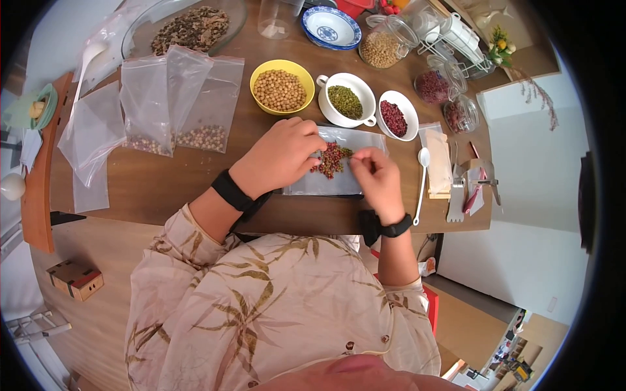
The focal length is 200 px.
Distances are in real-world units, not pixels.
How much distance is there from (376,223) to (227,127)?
32.9 centimetres

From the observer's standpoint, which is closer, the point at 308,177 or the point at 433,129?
the point at 308,177

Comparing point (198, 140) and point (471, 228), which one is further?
point (471, 228)

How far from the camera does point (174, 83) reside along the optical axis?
0.763 feet

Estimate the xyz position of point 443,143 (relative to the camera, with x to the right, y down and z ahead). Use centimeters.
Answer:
(44.3, -17.2, 43.3)

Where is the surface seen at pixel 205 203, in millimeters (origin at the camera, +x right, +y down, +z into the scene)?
(-125, 1, 281)

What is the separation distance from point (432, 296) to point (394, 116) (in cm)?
80.6

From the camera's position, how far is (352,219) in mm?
420

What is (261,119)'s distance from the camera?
35.7 centimetres

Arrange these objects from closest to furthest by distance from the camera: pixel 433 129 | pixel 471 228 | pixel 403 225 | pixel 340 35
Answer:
pixel 403 225 → pixel 340 35 → pixel 433 129 → pixel 471 228

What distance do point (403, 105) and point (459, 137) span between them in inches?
13.24

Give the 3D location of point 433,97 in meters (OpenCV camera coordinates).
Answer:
(0.404, -0.298, 0.394)

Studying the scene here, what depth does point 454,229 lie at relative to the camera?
0.498 metres

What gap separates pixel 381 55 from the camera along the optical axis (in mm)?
337

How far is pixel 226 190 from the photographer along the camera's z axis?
26.6cm

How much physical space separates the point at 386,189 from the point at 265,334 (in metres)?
0.285

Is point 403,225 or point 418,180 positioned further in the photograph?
point 418,180

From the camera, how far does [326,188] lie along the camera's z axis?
0.373m

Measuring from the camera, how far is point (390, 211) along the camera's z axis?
31.3cm

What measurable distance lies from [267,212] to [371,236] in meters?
0.208

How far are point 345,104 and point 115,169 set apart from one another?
0.501 metres

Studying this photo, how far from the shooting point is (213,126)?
336 millimetres

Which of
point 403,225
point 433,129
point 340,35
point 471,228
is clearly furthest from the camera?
point 471,228
